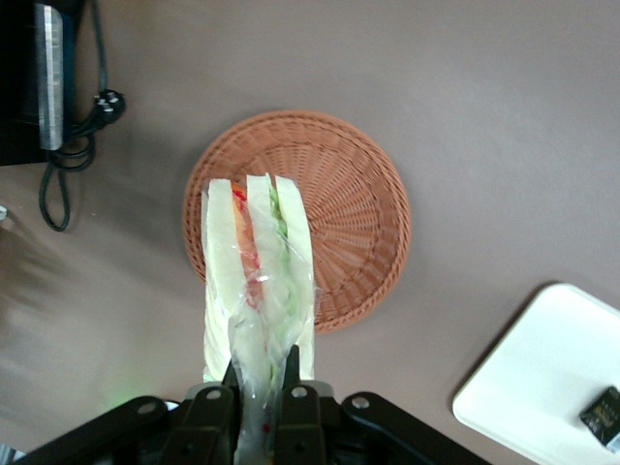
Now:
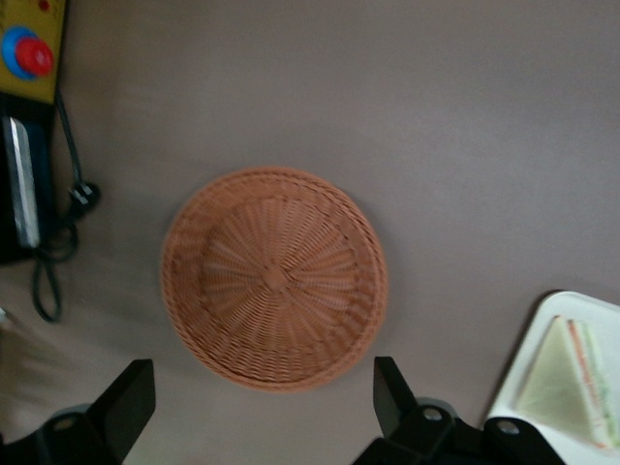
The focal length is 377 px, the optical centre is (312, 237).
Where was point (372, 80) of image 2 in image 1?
[435, 41]
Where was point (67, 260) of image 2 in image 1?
[80, 169]
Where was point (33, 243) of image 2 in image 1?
[54, 146]
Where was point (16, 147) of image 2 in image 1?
[49, 38]
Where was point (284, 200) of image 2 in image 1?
[320, 148]
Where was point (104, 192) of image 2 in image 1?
[129, 104]
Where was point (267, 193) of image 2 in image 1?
[306, 139]
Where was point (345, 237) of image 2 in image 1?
[373, 197]
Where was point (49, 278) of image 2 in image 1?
[61, 186]
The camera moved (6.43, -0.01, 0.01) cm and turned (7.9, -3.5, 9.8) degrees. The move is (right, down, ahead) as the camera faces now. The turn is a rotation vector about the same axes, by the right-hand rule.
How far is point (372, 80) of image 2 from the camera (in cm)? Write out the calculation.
Match in image 1: (435, 41)
Lens distortion: small
Corrected for the turn = (435, 41) rotated by (-7.9, 3.5, -9.8) degrees = (423, 81)
Disparity in x = 423 - 372 = 51 px
Pixels from centre = 423 - 312 = 111 px
Depth = (focal length * move right - pixels from centre * move ahead) / disparity = (377 * 6.43 - 111 * 0.01) / 51 = (2424.11 - 1.11) / 51 = 2423 / 51 = 47.5 cm
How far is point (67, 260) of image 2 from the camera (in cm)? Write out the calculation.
Match in image 1: (80, 169)
Lens distortion: small
Corrected for the turn = (80, 169) rotated by (-7.9, 3.5, -9.8) degrees = (109, 260)
Disparity in x = 109 - 67 = 42 px
Pixels from centre = 109 - 312 = -203 px
Depth = (focal length * move right - pixels from centre * move ahead) / disparity = (377 * 6.43 - (-203) * 0.01) / 42 = (2424.11 - (-2.03)) / 42 = 2426.14 / 42 = 57.8 cm
